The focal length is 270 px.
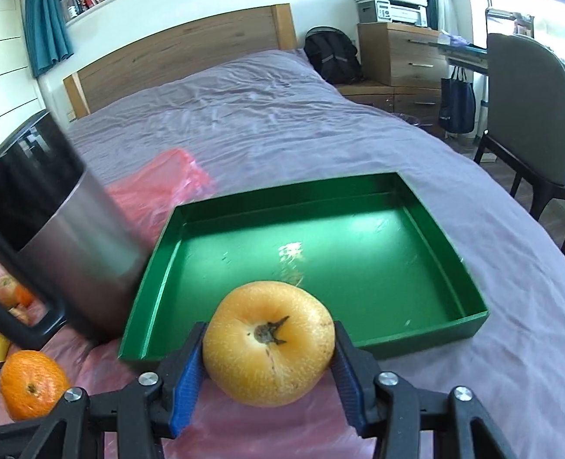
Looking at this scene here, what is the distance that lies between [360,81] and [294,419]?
1753 millimetres

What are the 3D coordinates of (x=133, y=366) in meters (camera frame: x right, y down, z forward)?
(-0.122, 0.109, 0.172)

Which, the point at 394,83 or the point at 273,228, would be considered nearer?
the point at 273,228

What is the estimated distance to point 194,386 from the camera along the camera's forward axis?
0.076 metres

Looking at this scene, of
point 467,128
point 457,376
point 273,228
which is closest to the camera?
point 457,376

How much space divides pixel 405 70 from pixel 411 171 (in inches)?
53.95

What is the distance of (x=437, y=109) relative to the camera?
55.82 inches

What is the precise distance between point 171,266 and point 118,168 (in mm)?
472

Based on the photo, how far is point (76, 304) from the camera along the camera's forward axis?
190 millimetres

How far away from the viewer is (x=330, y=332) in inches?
3.40

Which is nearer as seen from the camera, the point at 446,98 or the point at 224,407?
the point at 224,407

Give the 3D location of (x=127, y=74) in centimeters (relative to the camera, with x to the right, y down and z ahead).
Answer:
(-95.4, -102.2, 127.7)

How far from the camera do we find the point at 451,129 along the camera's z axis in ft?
4.105

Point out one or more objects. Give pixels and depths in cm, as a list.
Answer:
- yellow apple (269, 343): 8.2 cm
- bin (318, 249): 27.5 cm

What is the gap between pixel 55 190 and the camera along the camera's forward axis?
15.3 centimetres

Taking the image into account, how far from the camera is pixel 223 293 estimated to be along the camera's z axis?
0.245 metres

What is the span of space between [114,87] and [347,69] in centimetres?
145.5

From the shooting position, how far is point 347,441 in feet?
0.408
